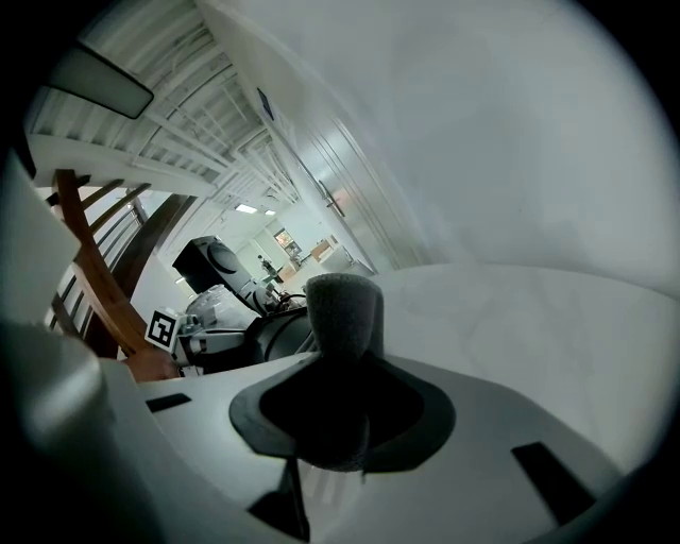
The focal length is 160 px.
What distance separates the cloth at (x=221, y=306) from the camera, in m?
approx. 1.101 m
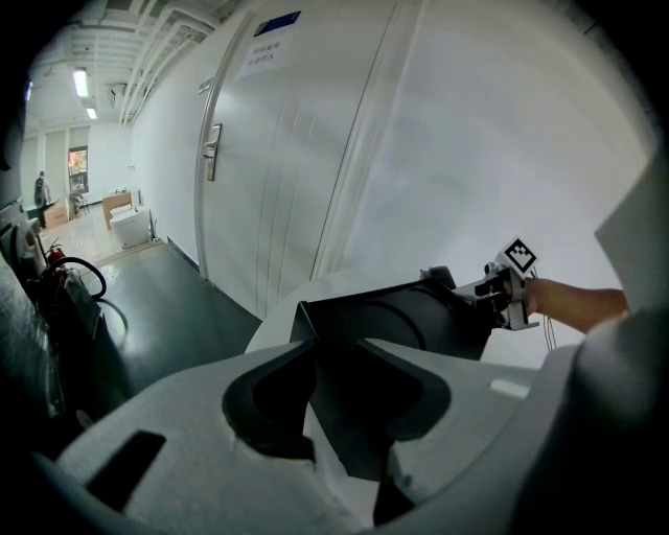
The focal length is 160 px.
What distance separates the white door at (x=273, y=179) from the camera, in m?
approx. 0.605 m
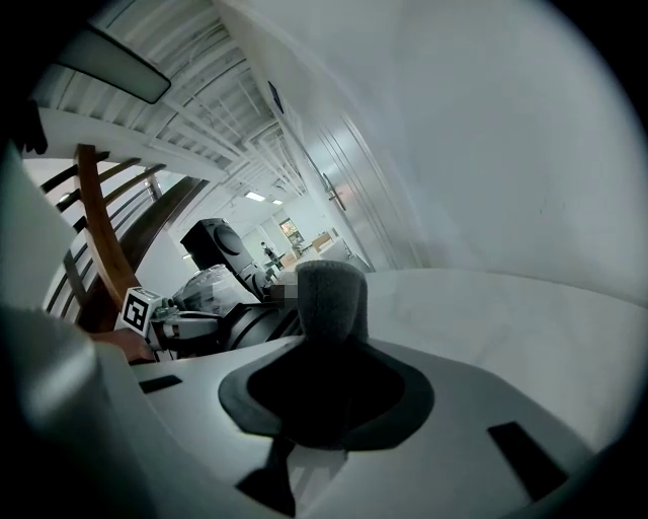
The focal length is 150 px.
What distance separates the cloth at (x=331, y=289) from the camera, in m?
approx. 0.090 m
